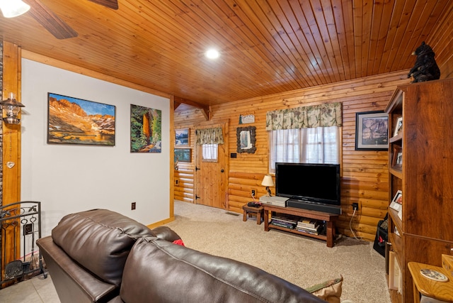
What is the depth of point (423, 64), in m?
1.54
